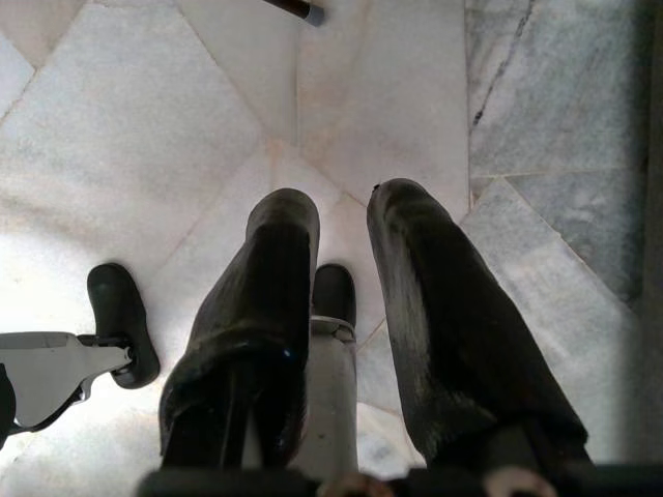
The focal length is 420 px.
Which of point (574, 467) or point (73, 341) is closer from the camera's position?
point (574, 467)

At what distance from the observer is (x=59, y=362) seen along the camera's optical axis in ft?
1.484

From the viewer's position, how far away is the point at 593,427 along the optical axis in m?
0.653

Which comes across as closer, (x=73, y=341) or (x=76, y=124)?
(x=73, y=341)

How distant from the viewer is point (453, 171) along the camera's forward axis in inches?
24.69

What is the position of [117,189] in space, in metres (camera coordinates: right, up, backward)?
(-0.316, 0.081, -0.640)

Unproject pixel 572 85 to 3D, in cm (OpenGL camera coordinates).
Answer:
(35.8, 23.2, -62.0)

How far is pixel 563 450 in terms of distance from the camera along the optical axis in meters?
0.070

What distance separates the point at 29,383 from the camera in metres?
0.406

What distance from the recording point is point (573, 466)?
0.064 metres

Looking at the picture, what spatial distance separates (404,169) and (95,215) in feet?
1.535

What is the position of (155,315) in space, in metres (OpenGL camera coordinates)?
(-0.261, -0.108, -0.646)

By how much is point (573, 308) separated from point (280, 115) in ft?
1.738

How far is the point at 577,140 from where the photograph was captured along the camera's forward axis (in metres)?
0.622

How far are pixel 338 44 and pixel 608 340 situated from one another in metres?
0.602

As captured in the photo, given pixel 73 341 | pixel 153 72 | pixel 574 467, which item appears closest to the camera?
pixel 574 467

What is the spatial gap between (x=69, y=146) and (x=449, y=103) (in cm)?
56.7

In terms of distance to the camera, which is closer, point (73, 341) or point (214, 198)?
point (73, 341)

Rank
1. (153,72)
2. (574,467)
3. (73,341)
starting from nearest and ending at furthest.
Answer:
(574,467)
(73,341)
(153,72)

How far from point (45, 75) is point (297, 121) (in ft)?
1.252

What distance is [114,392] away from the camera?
668 mm

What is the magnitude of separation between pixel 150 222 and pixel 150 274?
0.262ft

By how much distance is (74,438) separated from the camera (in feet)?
2.189
